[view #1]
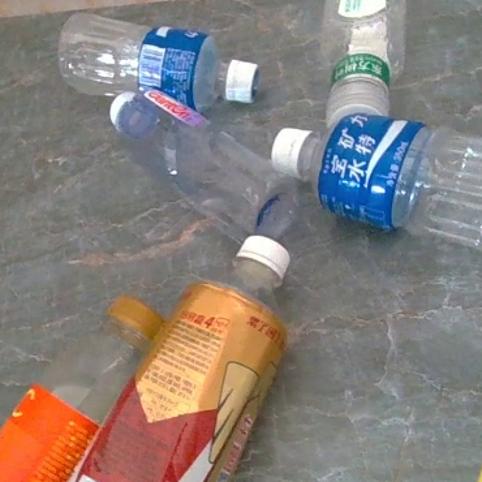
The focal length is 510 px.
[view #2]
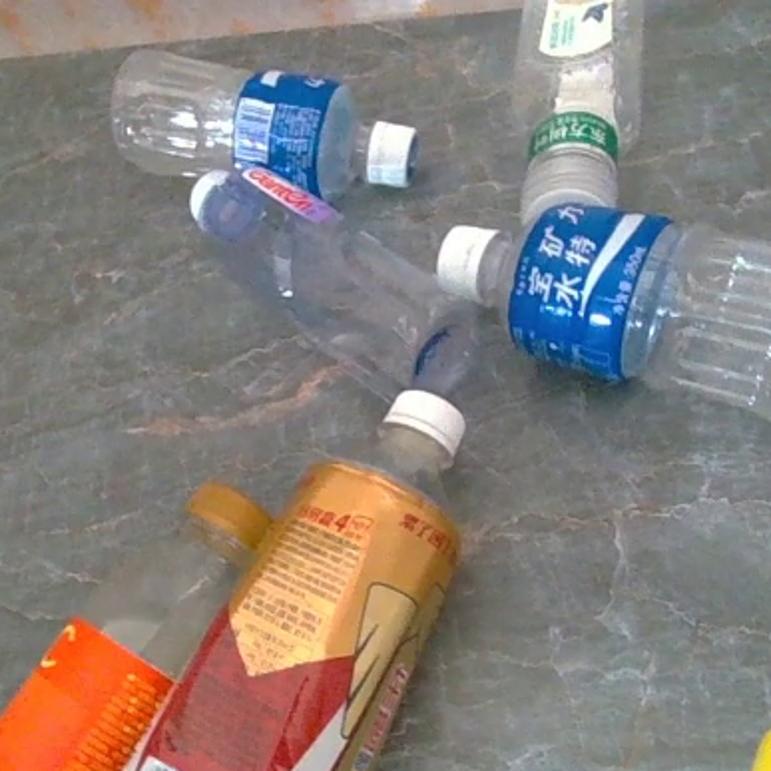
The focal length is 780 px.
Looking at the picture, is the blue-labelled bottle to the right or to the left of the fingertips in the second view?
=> left
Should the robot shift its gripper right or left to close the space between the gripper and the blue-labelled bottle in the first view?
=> left
